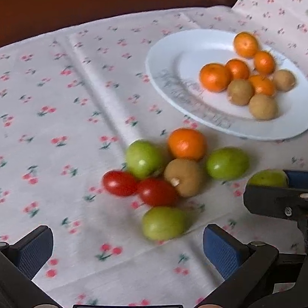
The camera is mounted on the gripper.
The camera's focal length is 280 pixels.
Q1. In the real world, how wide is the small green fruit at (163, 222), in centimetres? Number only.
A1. 2

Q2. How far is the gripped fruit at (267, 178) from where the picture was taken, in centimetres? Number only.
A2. 17

